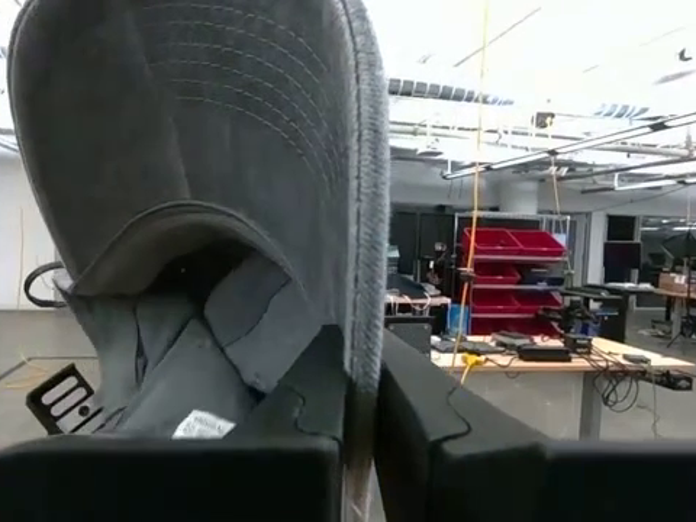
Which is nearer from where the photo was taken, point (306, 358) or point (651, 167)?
point (306, 358)

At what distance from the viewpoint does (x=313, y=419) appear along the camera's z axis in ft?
0.21

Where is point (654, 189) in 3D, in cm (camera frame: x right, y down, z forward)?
(339.4, -79.9, 551.4)

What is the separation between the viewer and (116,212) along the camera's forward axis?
17.0cm

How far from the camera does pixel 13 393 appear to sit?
3400 millimetres

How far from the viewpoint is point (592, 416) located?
2.91 m

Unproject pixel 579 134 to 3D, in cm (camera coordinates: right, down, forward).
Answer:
(248.2, -137.3, 529.4)

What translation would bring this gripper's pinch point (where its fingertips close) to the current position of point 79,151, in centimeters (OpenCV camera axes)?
(-9.7, -5.9, 5.0)

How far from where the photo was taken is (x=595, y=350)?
2.84 m

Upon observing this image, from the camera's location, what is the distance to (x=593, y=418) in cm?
291.7

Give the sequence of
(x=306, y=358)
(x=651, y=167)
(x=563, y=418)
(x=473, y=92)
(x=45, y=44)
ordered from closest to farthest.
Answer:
(x=306, y=358) < (x=45, y=44) < (x=563, y=418) < (x=473, y=92) < (x=651, y=167)

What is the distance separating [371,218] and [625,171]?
20.649 feet

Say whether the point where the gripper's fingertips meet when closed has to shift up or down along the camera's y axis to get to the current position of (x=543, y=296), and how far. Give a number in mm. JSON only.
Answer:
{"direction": "down", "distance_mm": 354}

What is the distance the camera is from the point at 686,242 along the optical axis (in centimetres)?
534.6

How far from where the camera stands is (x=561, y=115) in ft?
16.36

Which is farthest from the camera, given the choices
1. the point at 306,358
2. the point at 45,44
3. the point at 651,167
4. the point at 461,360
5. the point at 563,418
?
the point at 651,167

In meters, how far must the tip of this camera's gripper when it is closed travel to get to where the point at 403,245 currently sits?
5.20

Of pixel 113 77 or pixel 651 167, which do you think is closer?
pixel 113 77

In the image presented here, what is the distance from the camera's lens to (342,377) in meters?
0.08

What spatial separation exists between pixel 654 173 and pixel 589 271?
129.7 cm

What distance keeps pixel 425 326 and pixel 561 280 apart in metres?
3.39

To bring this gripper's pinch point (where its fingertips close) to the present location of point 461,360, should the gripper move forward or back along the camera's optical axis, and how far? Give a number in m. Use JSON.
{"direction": "forward", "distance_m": 2.359}

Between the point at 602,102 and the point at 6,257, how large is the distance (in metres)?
6.63

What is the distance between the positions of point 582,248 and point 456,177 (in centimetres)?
162.9

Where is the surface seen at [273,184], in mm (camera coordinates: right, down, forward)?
(-25, -25, 151)
